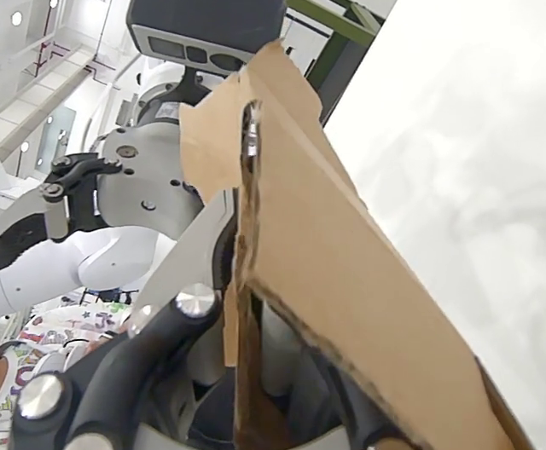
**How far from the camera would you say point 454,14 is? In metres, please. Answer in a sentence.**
The depth at point 454,14 is 0.397 m.

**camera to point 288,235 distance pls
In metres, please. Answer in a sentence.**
As far as I can tell, point 288,235 is 0.064 m from the camera.

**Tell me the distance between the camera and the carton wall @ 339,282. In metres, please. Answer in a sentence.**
The estimated depth of the carton wall @ 339,282 from the camera is 0.065 m.

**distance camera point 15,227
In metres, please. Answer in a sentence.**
Seen from the camera, point 15,227 lies at a depth of 0.185 m.

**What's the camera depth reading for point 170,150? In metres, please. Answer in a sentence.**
From the viewpoint of this photo, point 170,150 is 0.228 m away.

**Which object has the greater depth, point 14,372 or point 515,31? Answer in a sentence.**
In terms of distance to the camera, between point 14,372 and point 515,31 the larger belongs to point 14,372.

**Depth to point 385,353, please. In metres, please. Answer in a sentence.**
Point 385,353 is at a depth of 0.065 m.

